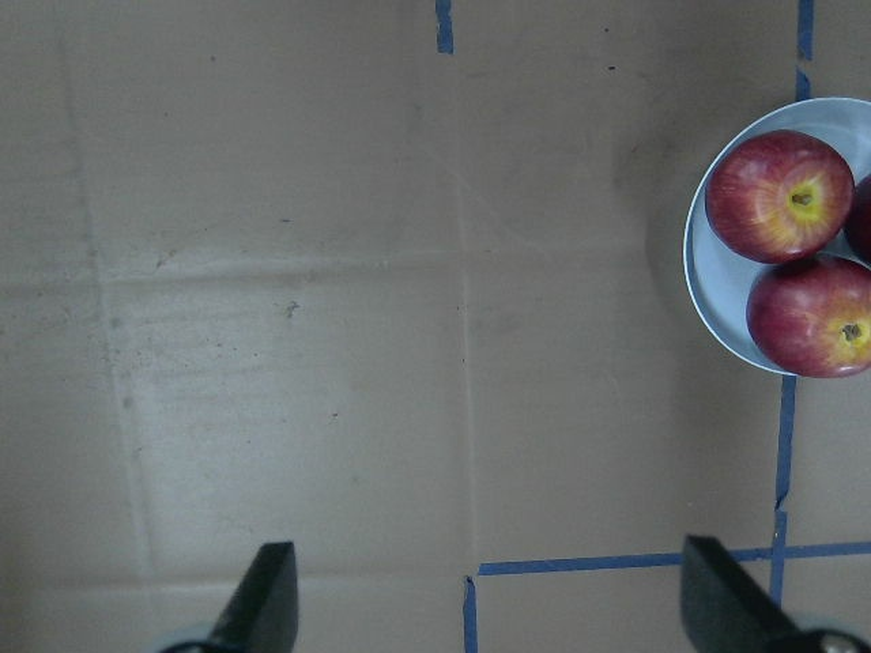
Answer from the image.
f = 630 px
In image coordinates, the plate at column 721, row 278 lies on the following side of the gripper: right.
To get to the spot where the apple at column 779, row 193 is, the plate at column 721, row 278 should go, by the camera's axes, 0.0 centimeters right, 4.2 centimeters up and 7.2 centimeters back.
